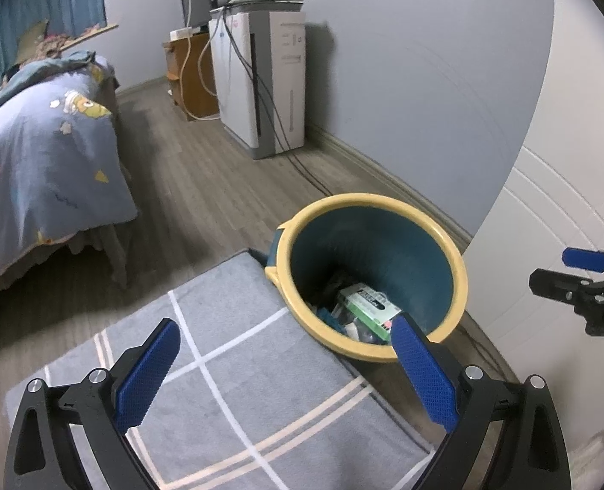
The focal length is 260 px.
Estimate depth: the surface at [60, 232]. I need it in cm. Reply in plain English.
Roughly 37.9cm.
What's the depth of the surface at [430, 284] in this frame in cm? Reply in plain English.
Close to 38.8cm.
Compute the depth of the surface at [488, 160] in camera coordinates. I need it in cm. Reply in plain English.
It's roughly 48.8cm from the lens.
